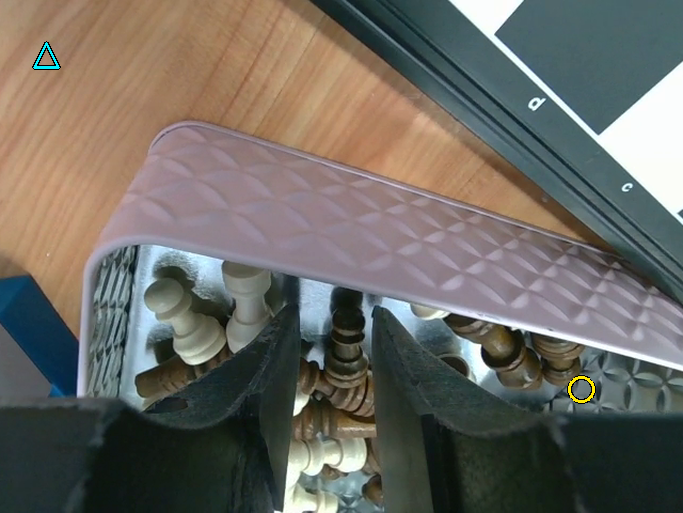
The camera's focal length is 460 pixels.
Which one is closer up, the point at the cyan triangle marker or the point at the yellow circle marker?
point at the cyan triangle marker
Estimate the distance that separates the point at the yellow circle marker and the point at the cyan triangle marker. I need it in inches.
8.1
